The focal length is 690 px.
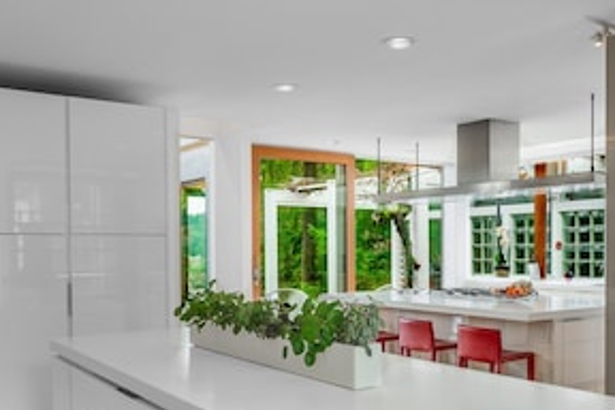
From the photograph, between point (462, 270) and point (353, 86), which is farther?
point (462, 270)

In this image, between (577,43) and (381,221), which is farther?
(381,221)

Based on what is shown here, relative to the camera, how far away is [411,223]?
8.06m

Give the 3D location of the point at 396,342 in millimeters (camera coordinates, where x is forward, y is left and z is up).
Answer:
(5443, -719, -1108)

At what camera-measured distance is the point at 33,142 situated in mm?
4291

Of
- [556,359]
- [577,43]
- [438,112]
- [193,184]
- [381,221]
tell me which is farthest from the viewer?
[381,221]

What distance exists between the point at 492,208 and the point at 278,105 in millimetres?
3677

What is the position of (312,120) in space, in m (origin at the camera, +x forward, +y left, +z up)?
(5.71, -0.06, 0.67)

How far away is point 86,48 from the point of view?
12.5 ft

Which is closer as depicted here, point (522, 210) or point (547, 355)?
point (547, 355)

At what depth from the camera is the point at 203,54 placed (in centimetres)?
389

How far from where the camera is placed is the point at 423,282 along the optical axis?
8.15 m

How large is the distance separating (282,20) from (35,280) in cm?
220

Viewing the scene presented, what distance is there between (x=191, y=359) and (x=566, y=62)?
268 cm

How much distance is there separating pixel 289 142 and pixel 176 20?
338 cm

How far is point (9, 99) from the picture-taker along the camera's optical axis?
424 cm

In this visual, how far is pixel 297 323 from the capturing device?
88.4 inches

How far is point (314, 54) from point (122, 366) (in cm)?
209

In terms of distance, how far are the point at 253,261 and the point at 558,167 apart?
145 inches

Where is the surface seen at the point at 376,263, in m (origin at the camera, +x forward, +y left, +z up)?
(7.64, -0.79, -0.66)

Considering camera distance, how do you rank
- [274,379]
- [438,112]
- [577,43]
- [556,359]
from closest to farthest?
[274,379] → [577,43] → [556,359] → [438,112]

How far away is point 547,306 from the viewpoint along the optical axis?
445 centimetres

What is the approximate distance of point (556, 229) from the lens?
289 inches
